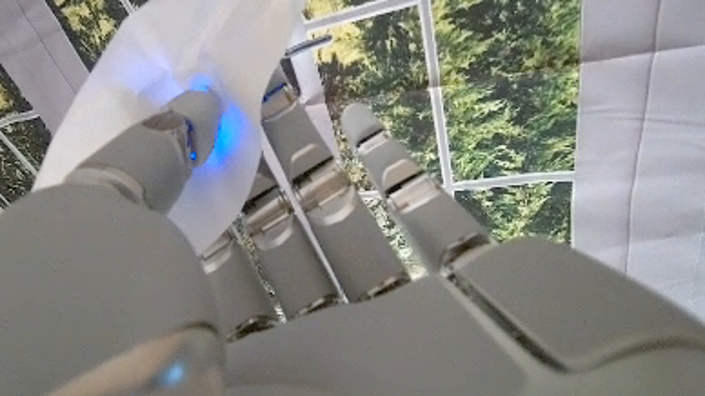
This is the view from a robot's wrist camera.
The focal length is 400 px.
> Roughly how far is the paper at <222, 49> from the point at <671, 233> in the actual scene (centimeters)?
approx 51.0 centimeters
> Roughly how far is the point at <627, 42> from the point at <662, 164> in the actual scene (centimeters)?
approx 12.3 centimeters
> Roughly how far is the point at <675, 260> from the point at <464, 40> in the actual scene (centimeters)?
approx 31.3 centimeters
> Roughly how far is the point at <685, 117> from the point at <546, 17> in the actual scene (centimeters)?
approx 14.8 centimeters
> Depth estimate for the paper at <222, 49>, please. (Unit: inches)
About 5.0 inches from the camera.
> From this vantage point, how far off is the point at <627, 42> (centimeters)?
39.2 centimeters from the camera.
